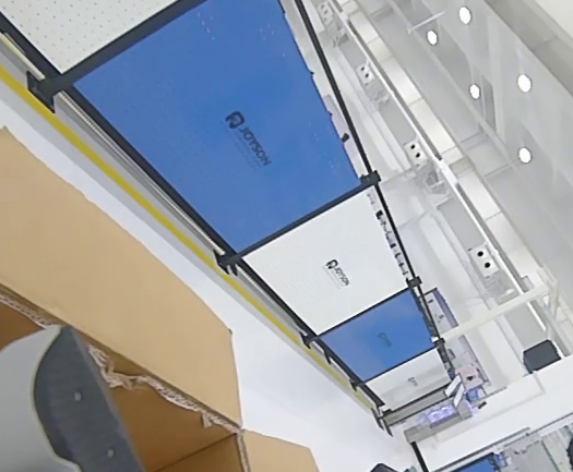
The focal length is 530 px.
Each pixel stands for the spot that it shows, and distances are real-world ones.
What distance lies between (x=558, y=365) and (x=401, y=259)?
405.0 cm

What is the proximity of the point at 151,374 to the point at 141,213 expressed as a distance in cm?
247.7

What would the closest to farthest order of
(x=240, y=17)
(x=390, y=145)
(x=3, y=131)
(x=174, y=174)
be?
(x=3, y=131) < (x=240, y=17) < (x=174, y=174) < (x=390, y=145)

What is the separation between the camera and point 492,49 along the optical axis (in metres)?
9.574

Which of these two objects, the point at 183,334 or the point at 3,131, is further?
the point at 183,334

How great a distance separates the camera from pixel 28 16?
2.264 m

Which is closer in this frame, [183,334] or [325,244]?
[183,334]

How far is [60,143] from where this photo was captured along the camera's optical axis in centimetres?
240.3

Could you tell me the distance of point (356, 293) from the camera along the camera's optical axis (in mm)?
4309

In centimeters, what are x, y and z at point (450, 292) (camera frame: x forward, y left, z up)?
(832.4, -267.4, -89.4)

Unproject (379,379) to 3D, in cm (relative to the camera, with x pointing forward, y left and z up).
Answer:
(598.0, -110.1, -169.2)

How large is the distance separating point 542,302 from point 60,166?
812.1cm

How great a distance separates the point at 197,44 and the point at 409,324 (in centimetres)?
341.9

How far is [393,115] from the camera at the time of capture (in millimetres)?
9442

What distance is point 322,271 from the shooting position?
155.92 inches

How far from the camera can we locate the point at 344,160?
320.4cm

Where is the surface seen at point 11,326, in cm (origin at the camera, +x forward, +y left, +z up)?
(33.5, 17.1, -5.6)

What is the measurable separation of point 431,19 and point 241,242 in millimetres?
8337

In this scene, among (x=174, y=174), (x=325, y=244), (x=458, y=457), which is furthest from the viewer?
(x=458, y=457)

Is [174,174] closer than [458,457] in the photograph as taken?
Yes

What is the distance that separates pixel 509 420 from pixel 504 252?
328.9 centimetres

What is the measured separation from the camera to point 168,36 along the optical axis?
2443mm

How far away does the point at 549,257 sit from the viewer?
28.480ft
